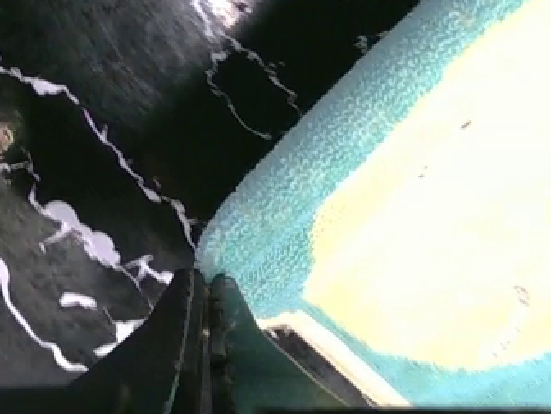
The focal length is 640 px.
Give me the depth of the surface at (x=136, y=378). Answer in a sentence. From the viewpoint of this photo, the surface at (x=136, y=378) is 82 millimeters away.
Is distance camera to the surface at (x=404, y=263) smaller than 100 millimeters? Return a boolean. False
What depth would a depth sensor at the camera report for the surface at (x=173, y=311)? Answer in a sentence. Looking through the camera, the surface at (x=173, y=311) is about 111 millimeters away.
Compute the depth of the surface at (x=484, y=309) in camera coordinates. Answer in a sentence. Seen from the camera, the surface at (x=484, y=309) lies at a depth of 238 millimeters.
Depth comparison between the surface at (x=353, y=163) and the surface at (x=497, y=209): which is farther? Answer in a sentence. Of the surface at (x=353, y=163) and the surface at (x=497, y=209), the camera is farther from the surface at (x=497, y=209).
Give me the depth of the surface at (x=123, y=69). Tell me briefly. The surface at (x=123, y=69) sits 177 millimeters from the camera.
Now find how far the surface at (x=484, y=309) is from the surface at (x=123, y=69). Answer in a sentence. The surface at (x=484, y=309) lies at a distance from the surface at (x=123, y=69) of about 153 millimeters.
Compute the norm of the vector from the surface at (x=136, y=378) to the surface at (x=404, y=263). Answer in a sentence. Measured in 3D, the distance from the surface at (x=136, y=378) to the surface at (x=404, y=263) is 150 millimeters.
